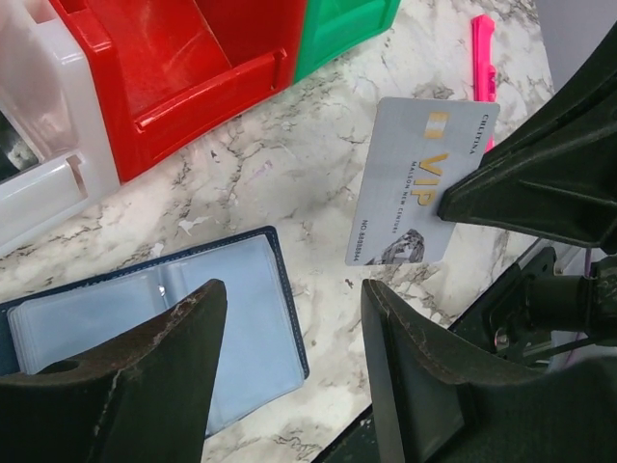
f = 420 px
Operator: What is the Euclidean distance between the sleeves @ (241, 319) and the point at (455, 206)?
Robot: 13.2 centimetres
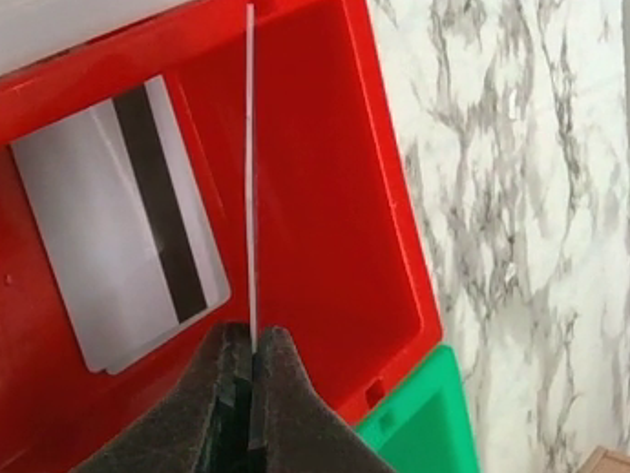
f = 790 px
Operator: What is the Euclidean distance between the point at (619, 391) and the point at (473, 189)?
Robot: 23.0 centimetres
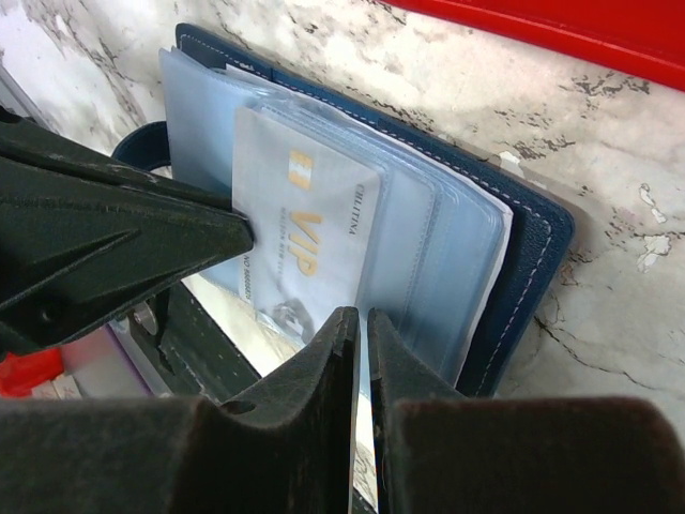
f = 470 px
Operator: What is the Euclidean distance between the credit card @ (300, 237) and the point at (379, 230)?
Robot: 3.3 centimetres
